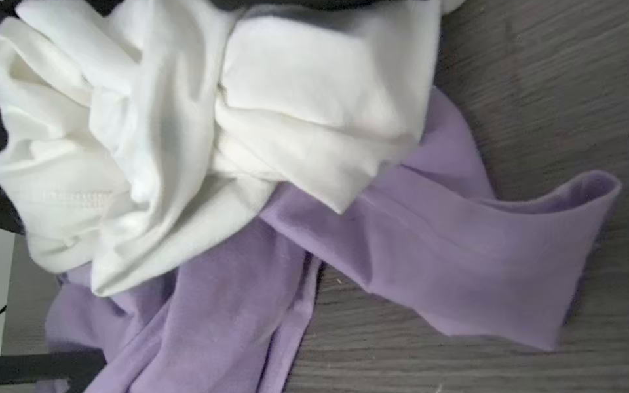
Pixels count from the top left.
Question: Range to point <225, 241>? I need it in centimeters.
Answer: 18.4

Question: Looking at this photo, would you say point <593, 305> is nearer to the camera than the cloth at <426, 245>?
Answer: yes

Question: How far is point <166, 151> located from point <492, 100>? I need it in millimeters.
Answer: 120

